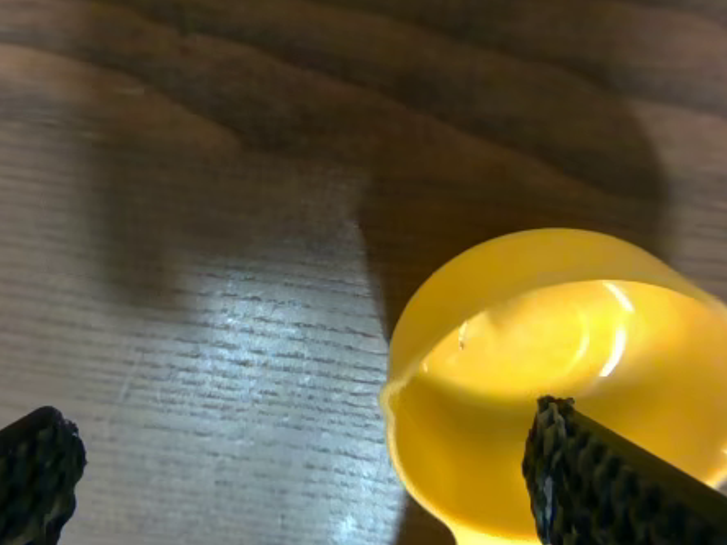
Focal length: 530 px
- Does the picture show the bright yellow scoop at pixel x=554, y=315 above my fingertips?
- yes
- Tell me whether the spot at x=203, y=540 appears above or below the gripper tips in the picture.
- below
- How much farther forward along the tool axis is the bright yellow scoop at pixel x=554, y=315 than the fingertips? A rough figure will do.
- approx. 3 centimeters
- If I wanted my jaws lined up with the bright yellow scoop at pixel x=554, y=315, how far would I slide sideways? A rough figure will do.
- 6 centimeters right
